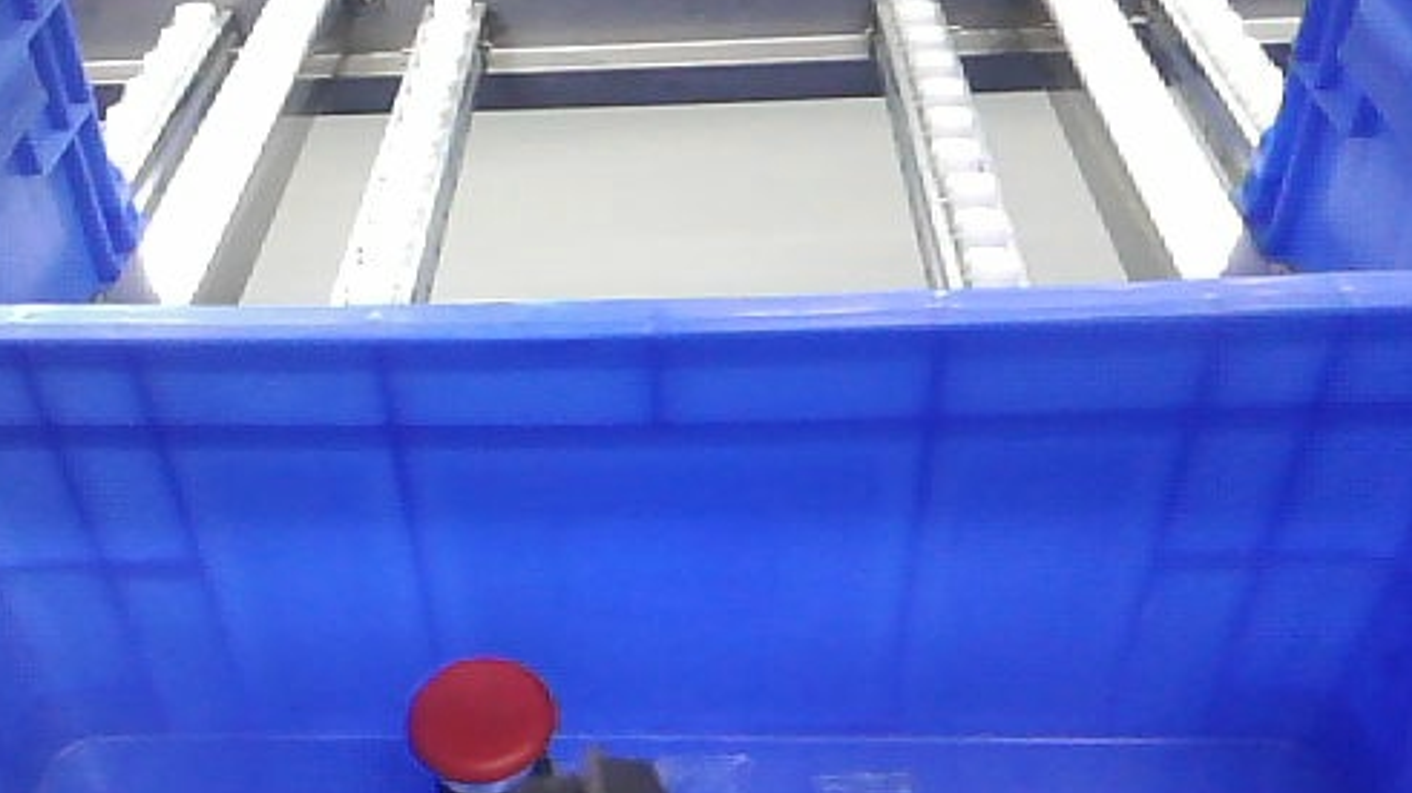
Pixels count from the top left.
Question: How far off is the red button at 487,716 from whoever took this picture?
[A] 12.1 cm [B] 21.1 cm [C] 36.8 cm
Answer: C

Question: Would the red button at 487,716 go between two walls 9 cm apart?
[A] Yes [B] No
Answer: A

